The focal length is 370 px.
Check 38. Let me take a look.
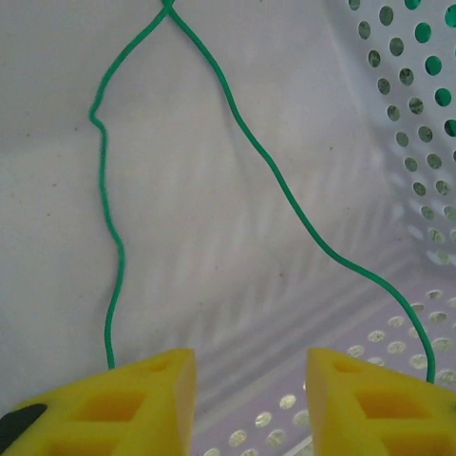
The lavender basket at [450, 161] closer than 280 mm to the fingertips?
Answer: yes
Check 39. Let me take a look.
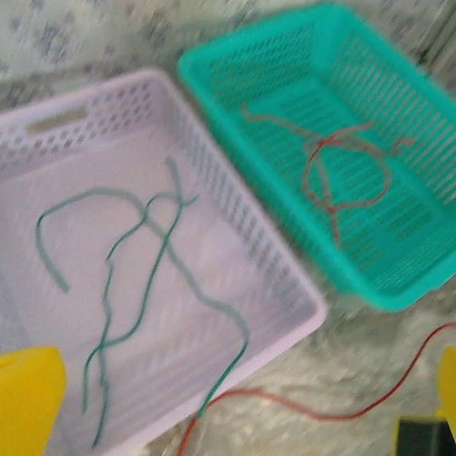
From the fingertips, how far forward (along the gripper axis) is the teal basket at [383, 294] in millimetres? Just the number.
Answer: 209
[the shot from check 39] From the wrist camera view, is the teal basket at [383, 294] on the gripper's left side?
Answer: no
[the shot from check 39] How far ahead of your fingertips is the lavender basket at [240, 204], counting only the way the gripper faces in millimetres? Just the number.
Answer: 286
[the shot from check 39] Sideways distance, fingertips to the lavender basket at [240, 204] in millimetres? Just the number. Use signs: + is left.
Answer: 9
